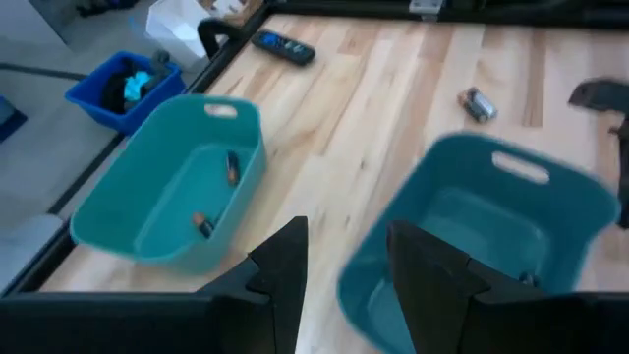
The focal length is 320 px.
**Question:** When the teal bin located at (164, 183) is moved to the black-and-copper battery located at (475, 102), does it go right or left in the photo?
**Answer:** right

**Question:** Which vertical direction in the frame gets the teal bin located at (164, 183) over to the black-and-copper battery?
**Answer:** up

